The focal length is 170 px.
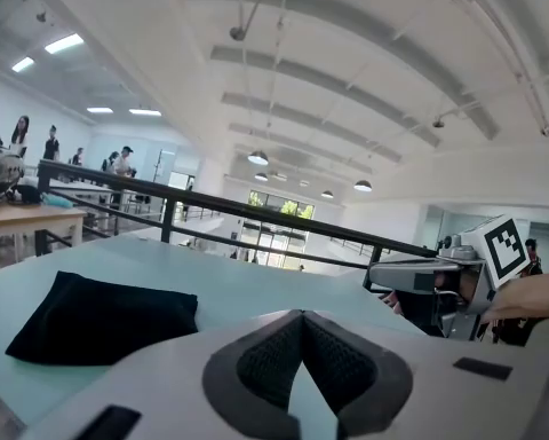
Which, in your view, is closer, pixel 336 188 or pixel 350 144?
pixel 350 144

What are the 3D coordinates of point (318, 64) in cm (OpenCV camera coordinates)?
(72.8, -295.1, 256.9)

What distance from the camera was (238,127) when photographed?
17.931 feet

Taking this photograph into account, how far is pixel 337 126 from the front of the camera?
4354 millimetres

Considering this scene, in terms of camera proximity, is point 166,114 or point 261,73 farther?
point 261,73

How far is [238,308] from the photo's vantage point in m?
0.443

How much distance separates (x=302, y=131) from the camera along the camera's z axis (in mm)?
4883

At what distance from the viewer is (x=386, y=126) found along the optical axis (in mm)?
3492

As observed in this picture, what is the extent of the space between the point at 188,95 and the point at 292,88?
2.236 m

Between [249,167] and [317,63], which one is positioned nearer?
[317,63]

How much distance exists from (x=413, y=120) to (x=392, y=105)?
2.246 feet

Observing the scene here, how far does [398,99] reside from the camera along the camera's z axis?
8.393 ft

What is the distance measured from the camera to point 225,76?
337.6 cm

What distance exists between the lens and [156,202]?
397.8cm

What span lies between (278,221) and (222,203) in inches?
13.68

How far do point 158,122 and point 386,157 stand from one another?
7203mm

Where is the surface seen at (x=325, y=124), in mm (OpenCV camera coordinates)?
(1360, -2700, 4360)

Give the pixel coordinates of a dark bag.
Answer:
[103, 319]
